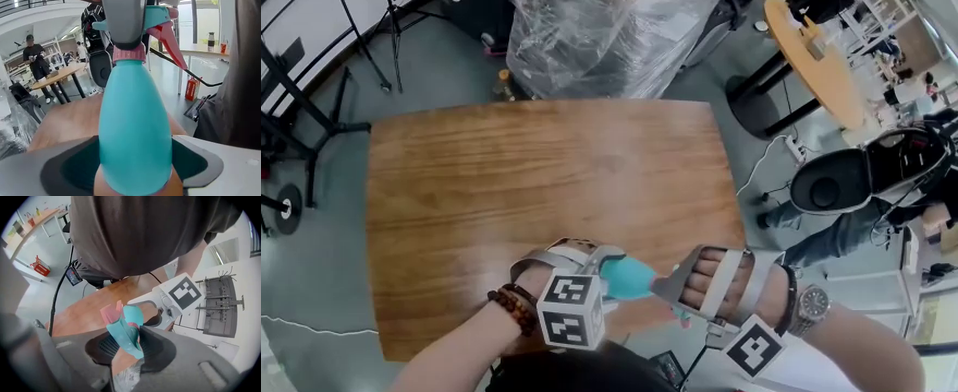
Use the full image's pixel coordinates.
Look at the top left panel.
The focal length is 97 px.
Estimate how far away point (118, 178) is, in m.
0.08
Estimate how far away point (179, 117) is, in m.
1.20
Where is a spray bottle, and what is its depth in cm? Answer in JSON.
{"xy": [135, 126], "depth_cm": 7.9}
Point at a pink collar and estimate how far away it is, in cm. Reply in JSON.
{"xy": [128, 54], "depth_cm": 9.6}
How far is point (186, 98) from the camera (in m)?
1.49
